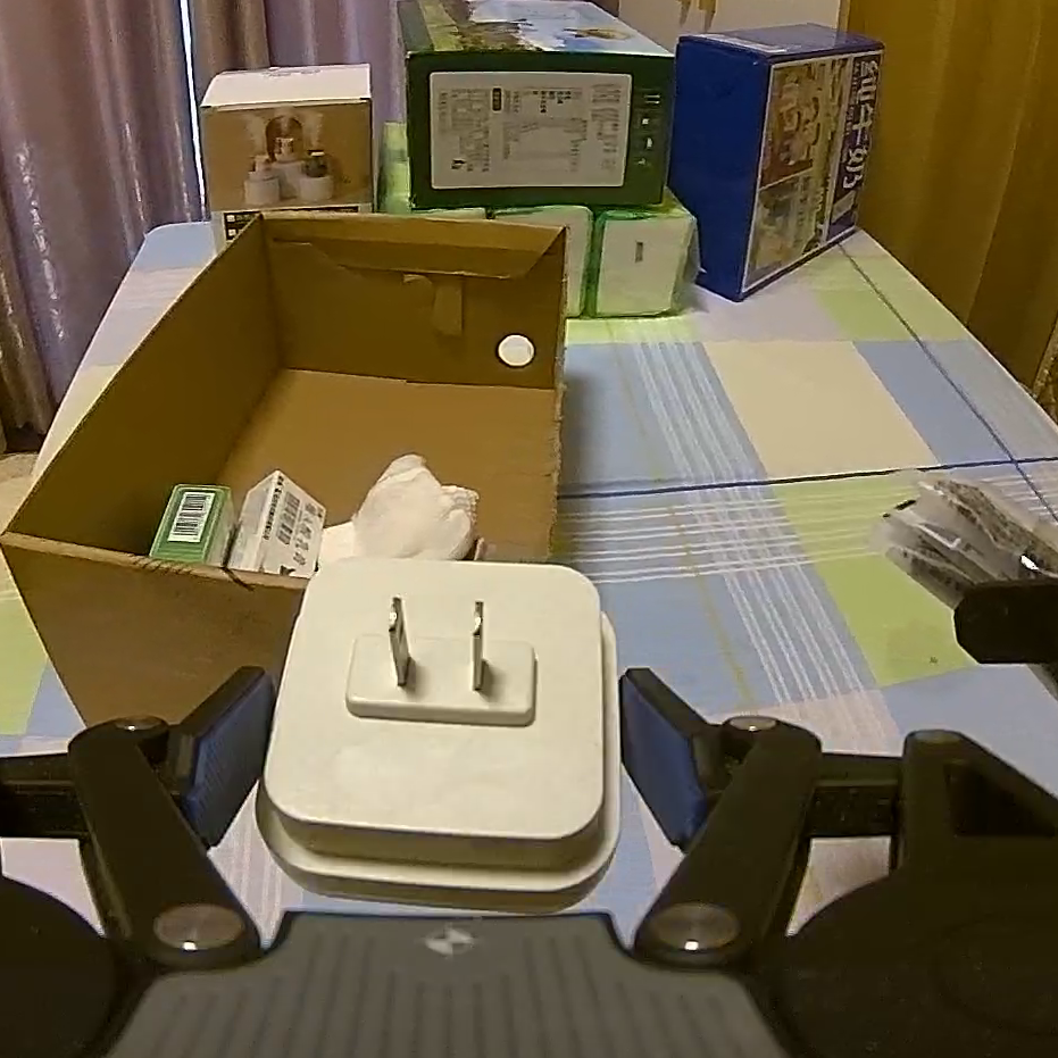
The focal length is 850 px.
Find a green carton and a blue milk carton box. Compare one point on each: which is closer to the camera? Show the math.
Green carton: at (193, 524), depth ~ 41.3 cm
Blue milk carton box: at (784, 155), depth ~ 66.6 cm
Compare the depths: 41.3 < 66.6
Closer to the camera: green carton
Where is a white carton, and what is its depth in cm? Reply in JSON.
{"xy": [276, 536], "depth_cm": 43.6}
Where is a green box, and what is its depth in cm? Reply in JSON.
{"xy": [534, 102], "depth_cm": 58.2}
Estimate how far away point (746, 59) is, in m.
0.60
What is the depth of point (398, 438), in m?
0.57
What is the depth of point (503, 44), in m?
0.56
